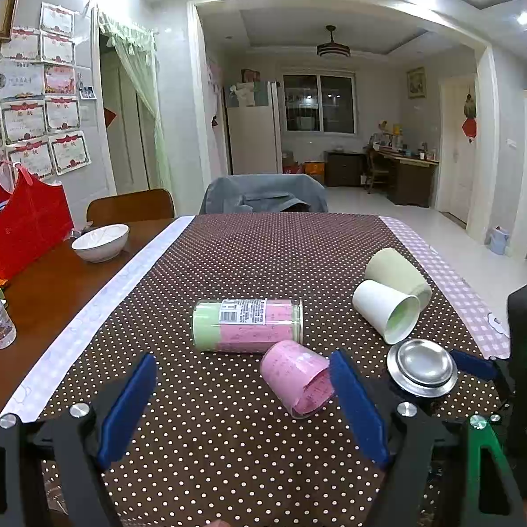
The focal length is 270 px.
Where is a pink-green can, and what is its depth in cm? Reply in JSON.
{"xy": [247, 325], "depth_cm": 31.2}
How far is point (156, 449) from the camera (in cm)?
23.3
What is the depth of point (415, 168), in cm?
308.7
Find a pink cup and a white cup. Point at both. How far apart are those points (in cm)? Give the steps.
Pink cup: pixel (294, 377), depth ~ 24.8 cm
White cup: pixel (385, 309), depth ~ 31.4 cm
Gap in the image plane ~ 14.5 cm
Depth gap = 31.4 - 24.8 = 6.6 cm
Straight-line distance = sqrt(gap in the image plane**2 + depth gap**2) = sqrt(14.5**2 + 6.6**2) = 15.9 cm
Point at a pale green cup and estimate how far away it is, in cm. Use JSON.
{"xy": [396, 269], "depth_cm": 37.5}
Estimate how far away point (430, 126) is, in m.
2.87
